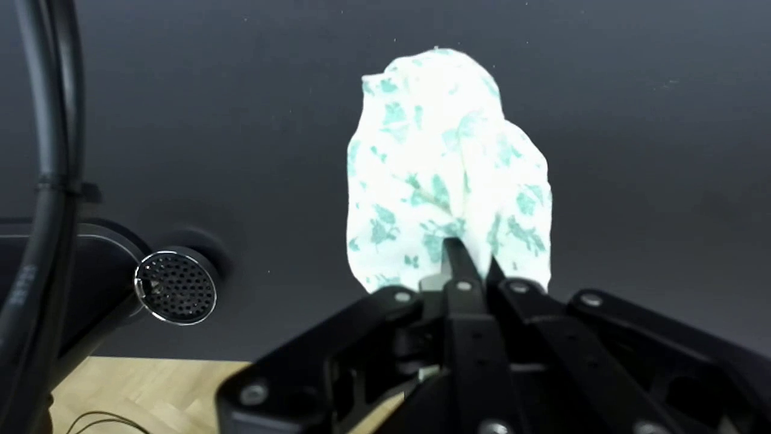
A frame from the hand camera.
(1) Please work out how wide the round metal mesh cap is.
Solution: 9.1 cm
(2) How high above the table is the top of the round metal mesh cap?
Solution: 3.4 cm
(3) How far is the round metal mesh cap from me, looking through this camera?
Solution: 48.1 cm
